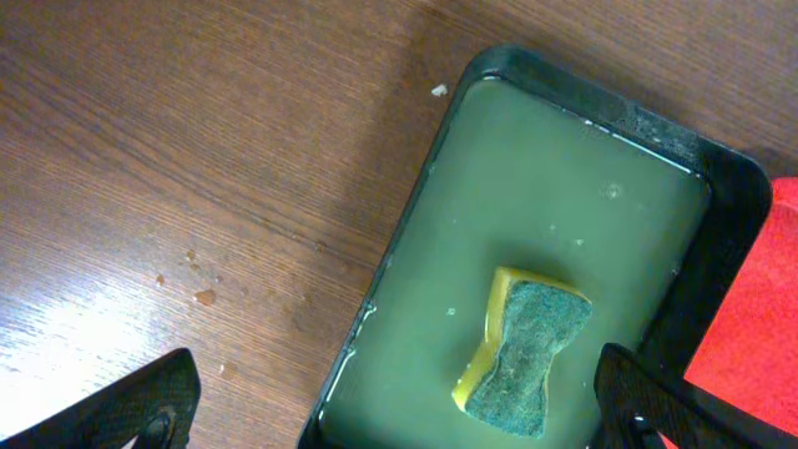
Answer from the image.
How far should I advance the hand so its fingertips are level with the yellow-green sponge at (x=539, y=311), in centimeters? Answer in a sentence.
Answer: The approach depth from the fingertips to the yellow-green sponge at (x=539, y=311) is about 12.2 centimeters.
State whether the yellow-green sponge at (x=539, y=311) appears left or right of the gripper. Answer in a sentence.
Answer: To reach the yellow-green sponge at (x=539, y=311), the hand has to go right.
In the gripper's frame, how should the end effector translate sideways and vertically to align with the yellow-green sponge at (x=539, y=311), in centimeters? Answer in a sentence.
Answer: To center the yellow-green sponge at (x=539, y=311) on the tool axis, the gripper moves 8.2 centimeters to the right and 7.9 centimeters down.
